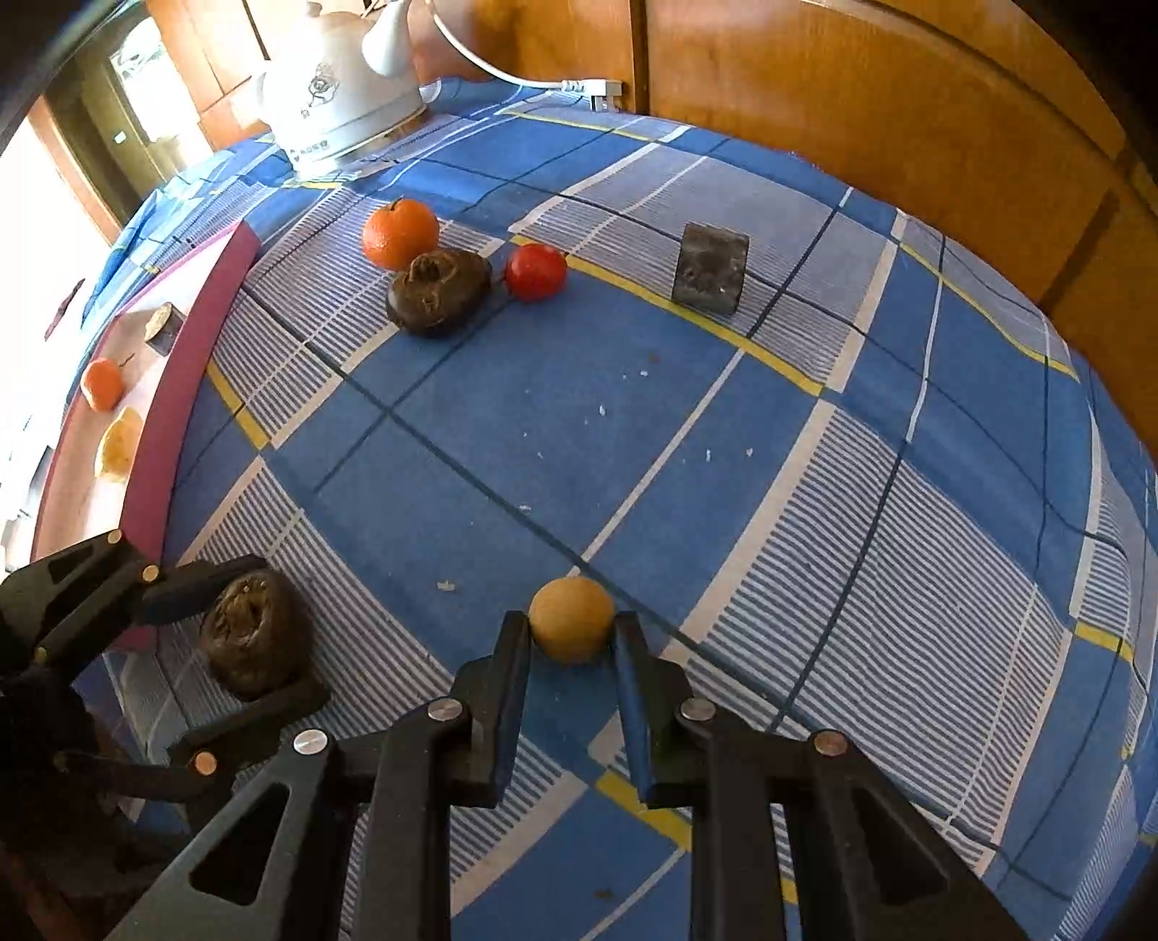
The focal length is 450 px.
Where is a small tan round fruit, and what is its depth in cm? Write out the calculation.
Location: (571, 616)
Edge pixels: (571, 575), (571, 664)
Span in the image = 664 − 575 = 89 px
Real span ≈ 2.4 cm
Distance = focal length × real span ÷ span in the image = 450 × 2.4 ÷ 89 = 12.1 cm
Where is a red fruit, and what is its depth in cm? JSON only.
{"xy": [535, 269], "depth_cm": 16.4}
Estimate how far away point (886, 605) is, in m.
0.120
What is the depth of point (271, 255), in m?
0.223
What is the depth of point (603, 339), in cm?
16.8
